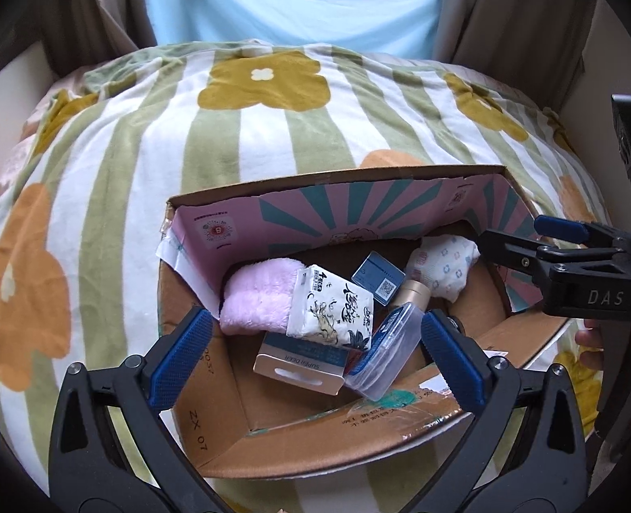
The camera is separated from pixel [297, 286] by 161 millimeters.
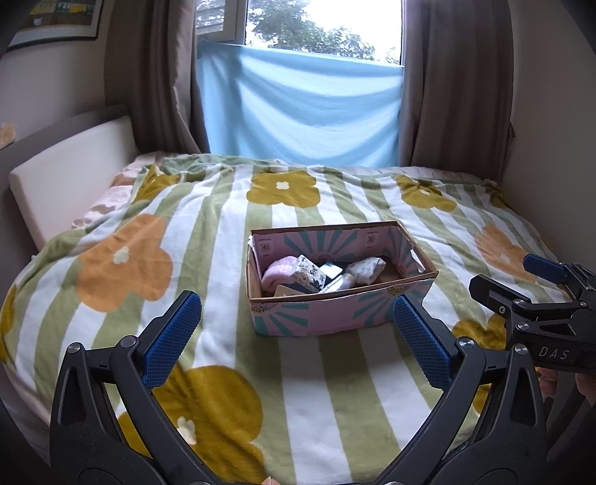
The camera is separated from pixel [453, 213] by 742 millimeters.
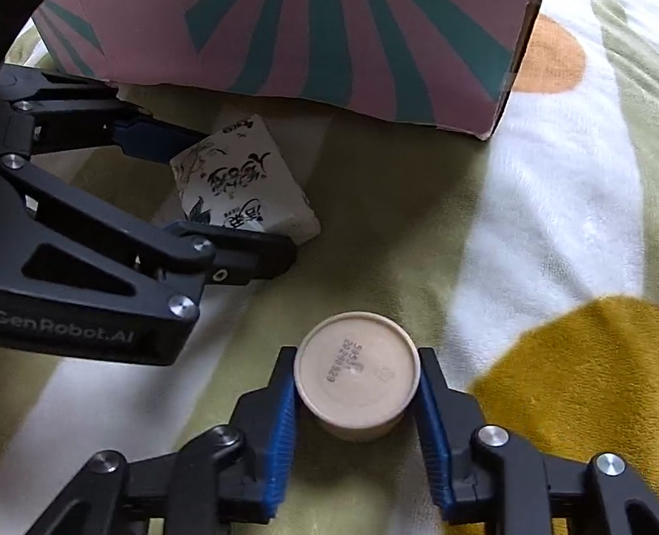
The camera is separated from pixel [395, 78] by 148 millimeters.
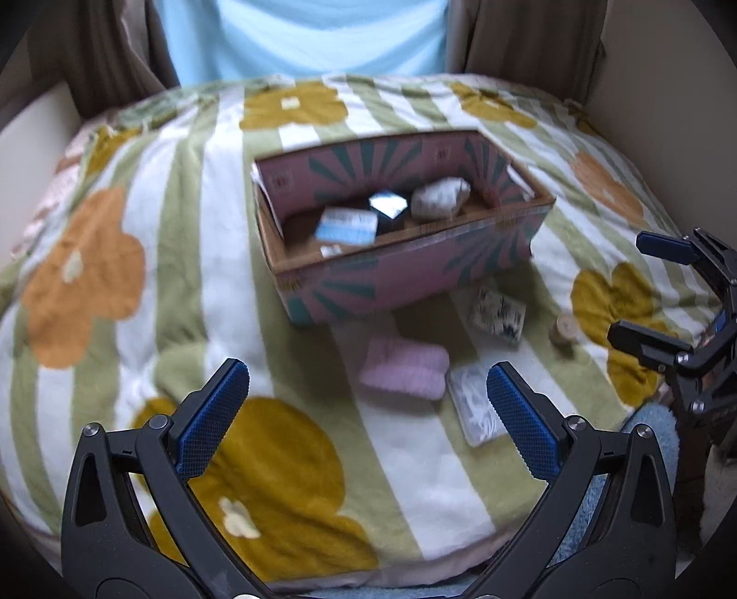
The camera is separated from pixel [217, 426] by 82 millimeters.
